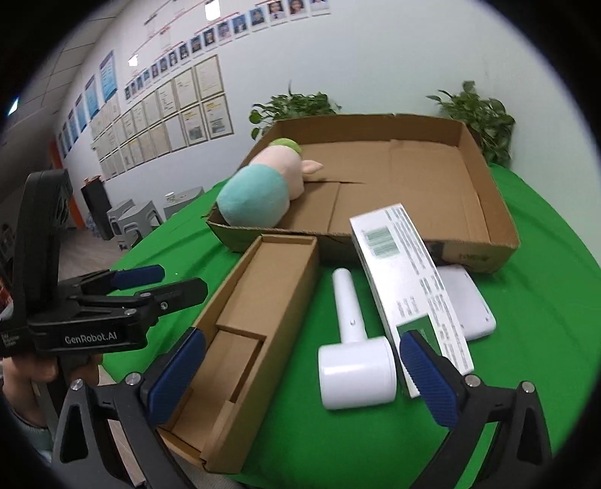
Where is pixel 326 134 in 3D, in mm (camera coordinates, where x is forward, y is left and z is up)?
(532, -64, 275)

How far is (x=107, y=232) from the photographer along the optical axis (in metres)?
2.636

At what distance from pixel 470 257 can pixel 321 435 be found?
0.253 metres

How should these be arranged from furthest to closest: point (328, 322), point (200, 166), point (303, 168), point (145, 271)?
1. point (200, 166)
2. point (303, 168)
3. point (328, 322)
4. point (145, 271)

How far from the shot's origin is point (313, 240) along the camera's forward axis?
267mm

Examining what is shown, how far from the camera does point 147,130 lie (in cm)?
176.1

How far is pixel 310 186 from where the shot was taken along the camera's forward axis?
1.415 ft

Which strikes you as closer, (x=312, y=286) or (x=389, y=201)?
(x=312, y=286)

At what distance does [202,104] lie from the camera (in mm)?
1450

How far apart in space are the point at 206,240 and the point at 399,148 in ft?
1.559

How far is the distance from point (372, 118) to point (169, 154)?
2031mm

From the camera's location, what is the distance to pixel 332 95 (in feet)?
3.807

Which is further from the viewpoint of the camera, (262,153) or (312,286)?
(262,153)

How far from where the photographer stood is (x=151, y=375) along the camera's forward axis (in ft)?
0.202

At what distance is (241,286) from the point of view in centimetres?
23.1

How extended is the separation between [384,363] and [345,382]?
0.102 feet

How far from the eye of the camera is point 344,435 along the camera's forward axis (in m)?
0.139

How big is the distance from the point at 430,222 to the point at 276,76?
4.528 ft

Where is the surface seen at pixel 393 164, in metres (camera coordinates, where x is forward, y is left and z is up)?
(0.442, -0.195, 0.169)

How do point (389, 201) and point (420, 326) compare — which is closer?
point (420, 326)

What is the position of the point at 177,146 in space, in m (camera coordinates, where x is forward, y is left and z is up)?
(1.758, 1.104, 0.901)

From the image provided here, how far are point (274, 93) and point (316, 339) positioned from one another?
58.81 inches

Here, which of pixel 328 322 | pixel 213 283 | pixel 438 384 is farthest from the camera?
pixel 213 283
